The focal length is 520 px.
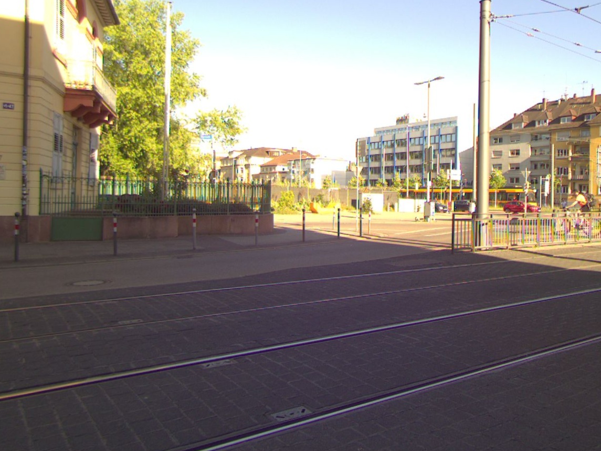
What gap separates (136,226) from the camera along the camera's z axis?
619 inches

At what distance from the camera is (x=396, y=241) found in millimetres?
15229

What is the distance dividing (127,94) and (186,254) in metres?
44.2

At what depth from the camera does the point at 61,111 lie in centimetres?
1692

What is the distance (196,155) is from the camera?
6024 cm

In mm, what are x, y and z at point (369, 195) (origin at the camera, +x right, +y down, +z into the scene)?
(7539, -3205, 55476)

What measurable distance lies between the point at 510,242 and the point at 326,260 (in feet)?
22.5

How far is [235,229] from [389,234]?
5.30 m

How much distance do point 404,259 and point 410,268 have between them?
3.73ft

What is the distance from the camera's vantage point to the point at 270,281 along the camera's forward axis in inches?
323

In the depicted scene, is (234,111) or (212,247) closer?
(212,247)

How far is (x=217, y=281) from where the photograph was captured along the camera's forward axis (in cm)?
826

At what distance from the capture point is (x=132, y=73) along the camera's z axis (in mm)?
50320

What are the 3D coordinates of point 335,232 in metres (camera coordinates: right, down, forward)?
(1.23, 0.23, 17.85)

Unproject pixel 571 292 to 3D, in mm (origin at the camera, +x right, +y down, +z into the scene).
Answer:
(3941, 933, 7340)

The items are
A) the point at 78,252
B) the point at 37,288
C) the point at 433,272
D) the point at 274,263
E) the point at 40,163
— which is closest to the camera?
the point at 37,288

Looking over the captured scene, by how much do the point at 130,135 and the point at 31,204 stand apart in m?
40.8

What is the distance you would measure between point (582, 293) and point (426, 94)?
2735cm

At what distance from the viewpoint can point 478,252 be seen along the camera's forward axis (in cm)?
1206

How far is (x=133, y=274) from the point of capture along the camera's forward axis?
30.3ft

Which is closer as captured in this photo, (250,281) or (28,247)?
(250,281)

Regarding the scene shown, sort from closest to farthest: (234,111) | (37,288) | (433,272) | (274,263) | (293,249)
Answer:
(37,288)
(433,272)
(274,263)
(293,249)
(234,111)

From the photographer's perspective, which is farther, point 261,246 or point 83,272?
point 261,246
